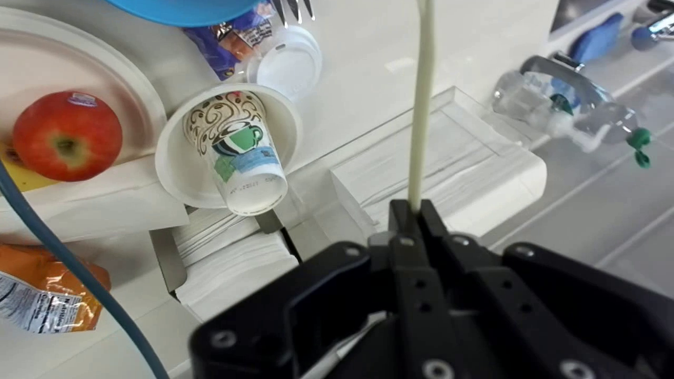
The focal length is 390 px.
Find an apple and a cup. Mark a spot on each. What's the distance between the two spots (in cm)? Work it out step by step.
Apple: pixel (66, 136), depth ≈ 29.7 cm
Cup: pixel (225, 130), depth ≈ 37.3 cm
Difference across the image ≈ 10.1 cm
Depth difference = 37.3 − 29.7 = 7.6 cm
Straight-line distance = √(difference across the image² + depth difference²) = √(10.1² + 7.6²) = 12.6 cm
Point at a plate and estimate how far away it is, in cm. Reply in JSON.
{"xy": [57, 59], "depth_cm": 31.5}
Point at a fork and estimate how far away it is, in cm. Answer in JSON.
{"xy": [298, 17], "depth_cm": 38.9}
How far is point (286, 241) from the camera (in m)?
0.471
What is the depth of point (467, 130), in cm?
59.4
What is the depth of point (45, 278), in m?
0.381
